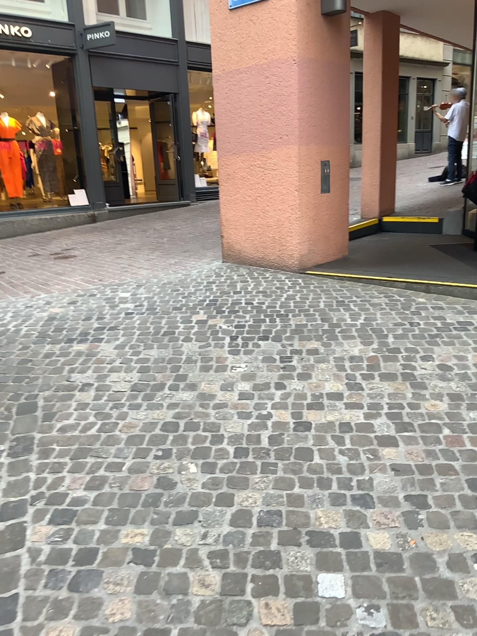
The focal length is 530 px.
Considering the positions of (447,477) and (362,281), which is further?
(362,281)

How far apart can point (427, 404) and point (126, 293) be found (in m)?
2.95

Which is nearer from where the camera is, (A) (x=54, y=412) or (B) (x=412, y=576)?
(B) (x=412, y=576)

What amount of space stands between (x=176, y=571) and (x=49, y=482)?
0.81 meters

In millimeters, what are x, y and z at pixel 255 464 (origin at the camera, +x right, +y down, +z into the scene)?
(82, 682, 2352)

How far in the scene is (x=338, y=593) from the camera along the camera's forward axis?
170cm

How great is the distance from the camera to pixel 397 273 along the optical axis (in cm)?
480

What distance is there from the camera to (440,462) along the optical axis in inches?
89.5

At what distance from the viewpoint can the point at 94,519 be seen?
2.09m

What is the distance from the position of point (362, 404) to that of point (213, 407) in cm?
79

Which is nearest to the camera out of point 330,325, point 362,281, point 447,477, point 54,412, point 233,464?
point 447,477

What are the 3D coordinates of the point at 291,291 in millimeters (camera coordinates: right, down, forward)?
(463, -177, 4605)

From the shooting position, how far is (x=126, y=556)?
6.24 ft

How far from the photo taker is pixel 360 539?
191 cm

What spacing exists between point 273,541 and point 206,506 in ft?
1.07

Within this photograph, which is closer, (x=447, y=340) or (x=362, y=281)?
(x=447, y=340)

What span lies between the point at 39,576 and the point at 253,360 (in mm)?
1781

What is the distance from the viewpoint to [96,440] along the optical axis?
8.58 feet

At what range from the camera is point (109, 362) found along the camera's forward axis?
341 cm

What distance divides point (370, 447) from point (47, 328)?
106 inches

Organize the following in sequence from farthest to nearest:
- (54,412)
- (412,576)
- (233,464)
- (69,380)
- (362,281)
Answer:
(362,281)
(69,380)
(54,412)
(233,464)
(412,576)

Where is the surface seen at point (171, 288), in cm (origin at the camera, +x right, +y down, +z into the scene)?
(-61, -21, 491)

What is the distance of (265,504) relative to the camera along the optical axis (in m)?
2.11
